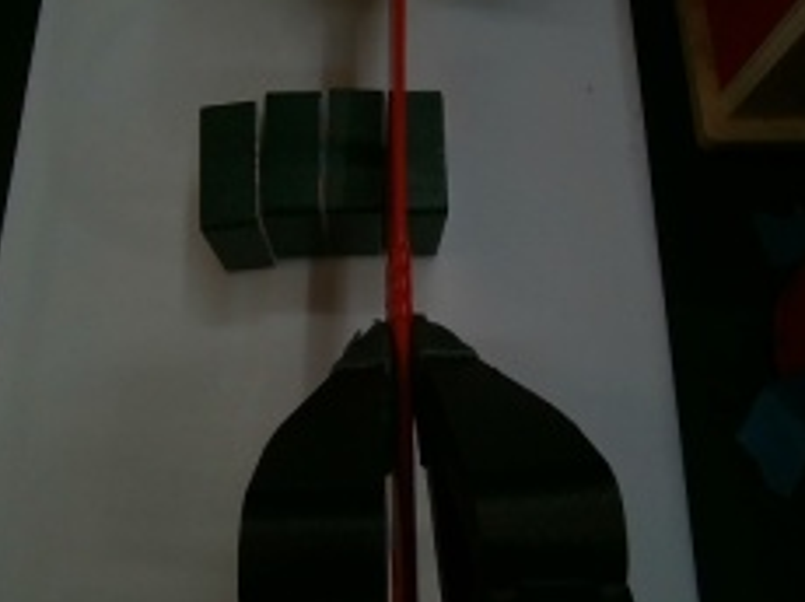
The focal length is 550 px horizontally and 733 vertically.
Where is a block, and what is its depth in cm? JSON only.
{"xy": [225, 183], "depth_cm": 19.2}
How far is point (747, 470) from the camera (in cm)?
20.9
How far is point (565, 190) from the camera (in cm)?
23.5
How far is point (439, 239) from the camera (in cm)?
20.9
